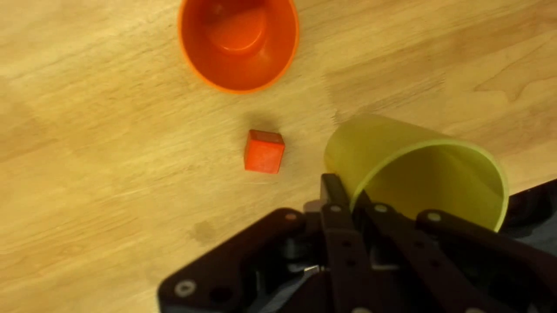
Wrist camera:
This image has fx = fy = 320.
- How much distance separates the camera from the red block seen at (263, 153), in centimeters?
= 33.4
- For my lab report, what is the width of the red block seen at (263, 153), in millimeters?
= 40
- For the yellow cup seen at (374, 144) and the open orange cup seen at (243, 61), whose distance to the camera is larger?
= open orange cup
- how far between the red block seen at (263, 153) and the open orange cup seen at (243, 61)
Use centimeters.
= 9.7
